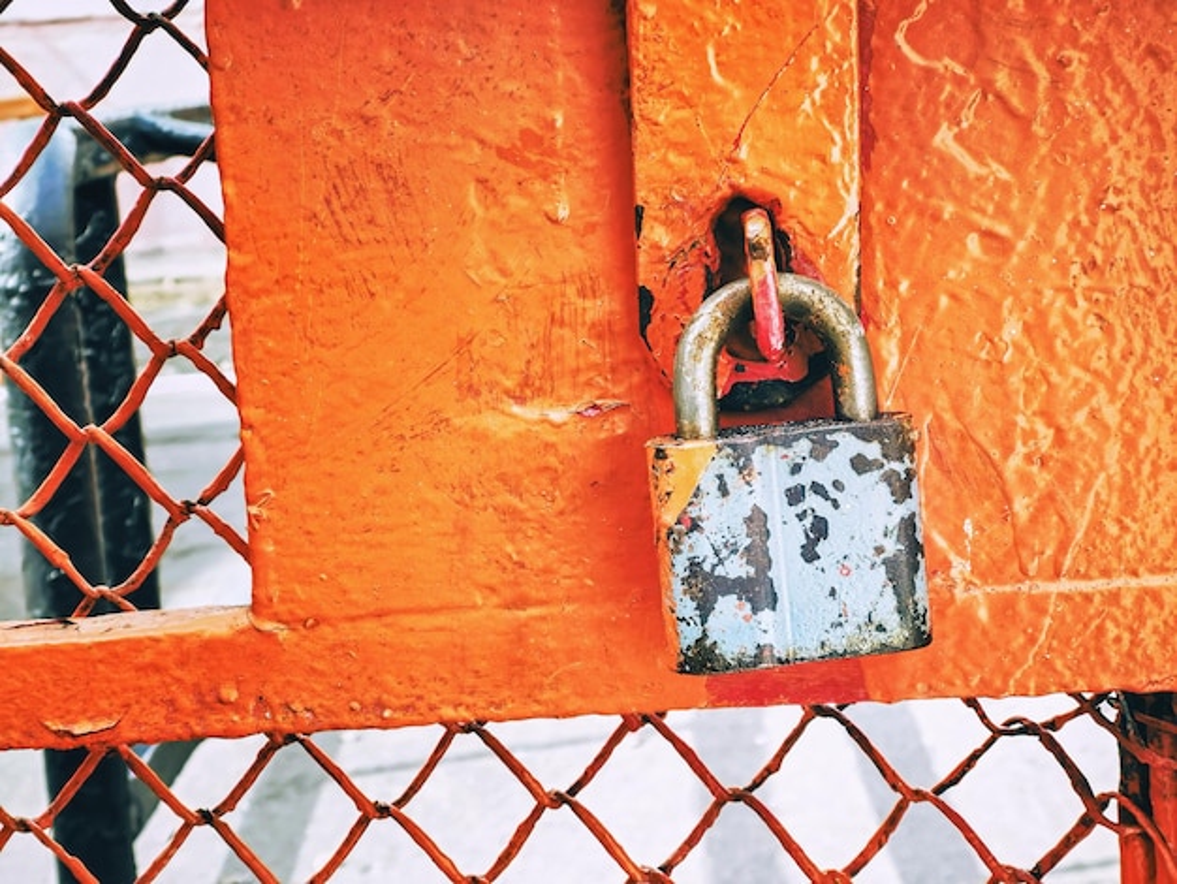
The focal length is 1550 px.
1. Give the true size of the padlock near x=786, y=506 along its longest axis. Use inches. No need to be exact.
about 3 in
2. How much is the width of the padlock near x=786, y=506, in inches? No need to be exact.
about 2 in
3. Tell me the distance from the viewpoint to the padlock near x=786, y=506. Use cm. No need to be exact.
about 31 cm
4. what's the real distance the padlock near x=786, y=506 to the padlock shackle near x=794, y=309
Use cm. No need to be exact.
about 4 cm
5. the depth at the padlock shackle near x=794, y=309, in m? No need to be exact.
about 0.32 m
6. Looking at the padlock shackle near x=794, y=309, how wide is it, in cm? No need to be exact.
about 4 cm
